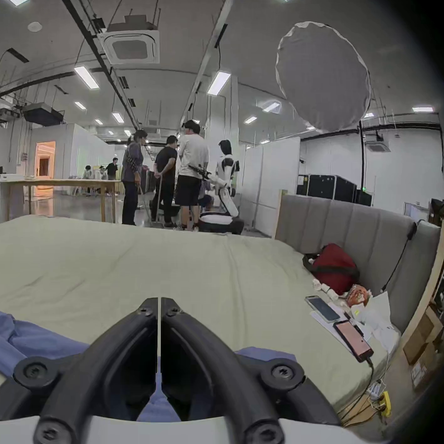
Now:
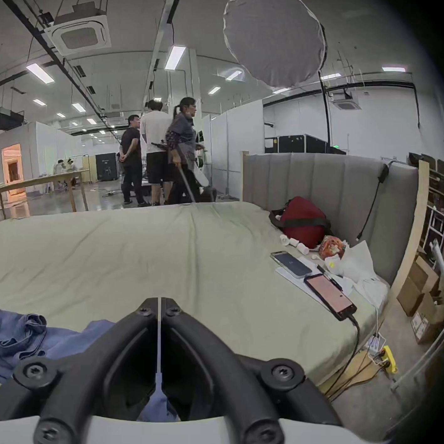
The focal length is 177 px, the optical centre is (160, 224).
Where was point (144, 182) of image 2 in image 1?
[173, 202]
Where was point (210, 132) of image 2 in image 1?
[244, 162]
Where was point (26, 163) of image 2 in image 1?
[59, 162]
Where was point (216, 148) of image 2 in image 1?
[249, 179]
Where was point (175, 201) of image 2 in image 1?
[207, 229]
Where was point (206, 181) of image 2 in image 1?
[235, 211]
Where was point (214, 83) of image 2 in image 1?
[252, 112]
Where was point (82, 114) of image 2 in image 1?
[120, 125]
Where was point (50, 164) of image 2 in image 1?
[82, 167]
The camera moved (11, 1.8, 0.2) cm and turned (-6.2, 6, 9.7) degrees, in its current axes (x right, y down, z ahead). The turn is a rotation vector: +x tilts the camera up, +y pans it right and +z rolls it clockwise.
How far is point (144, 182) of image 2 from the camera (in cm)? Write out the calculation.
In image 1: (173, 202)
Lens distortion: small
Without the rotation = (173, 202) rotated by (6.2, -6, -9.7) degrees = (149, 182)
Shift in x = 149 - 144 = 5 px, too small to triangulate
Depth ≈ 318.0 cm
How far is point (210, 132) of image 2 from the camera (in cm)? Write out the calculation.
In image 1: (244, 162)
Lens distortion: too large to triangulate
Depth ≈ 374.5 cm
